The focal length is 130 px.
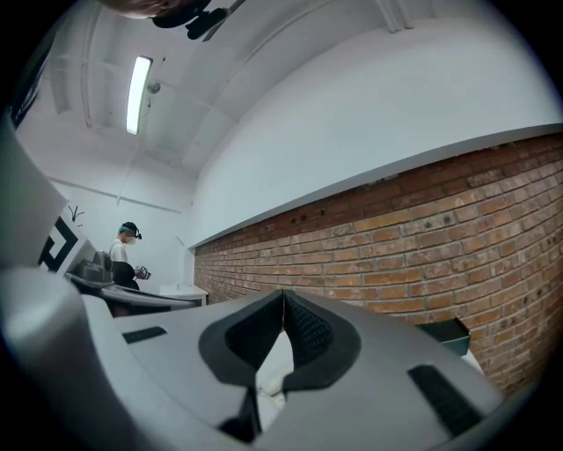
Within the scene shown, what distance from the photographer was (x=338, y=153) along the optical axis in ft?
1.740

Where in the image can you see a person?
(122,250)

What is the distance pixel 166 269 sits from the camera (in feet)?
6.468

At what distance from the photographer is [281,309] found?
3.96 inches

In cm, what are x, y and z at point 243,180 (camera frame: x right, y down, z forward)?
(-33.2, -38.0, 107.4)

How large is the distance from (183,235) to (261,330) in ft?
9.998

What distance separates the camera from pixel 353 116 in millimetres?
497

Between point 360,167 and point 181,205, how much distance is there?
10.484 feet

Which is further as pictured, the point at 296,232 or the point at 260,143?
the point at 260,143

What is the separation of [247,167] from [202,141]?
184.7cm

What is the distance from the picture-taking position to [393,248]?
0.441 meters

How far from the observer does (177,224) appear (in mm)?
2324

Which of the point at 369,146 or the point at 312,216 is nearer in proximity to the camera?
the point at 369,146

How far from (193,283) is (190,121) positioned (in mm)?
2869

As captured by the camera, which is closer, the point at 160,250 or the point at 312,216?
the point at 312,216

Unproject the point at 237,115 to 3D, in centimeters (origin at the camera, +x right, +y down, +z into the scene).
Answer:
(-68.6, -168.5, 166.1)

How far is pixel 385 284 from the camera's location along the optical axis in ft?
1.413

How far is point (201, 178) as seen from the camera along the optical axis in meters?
2.452
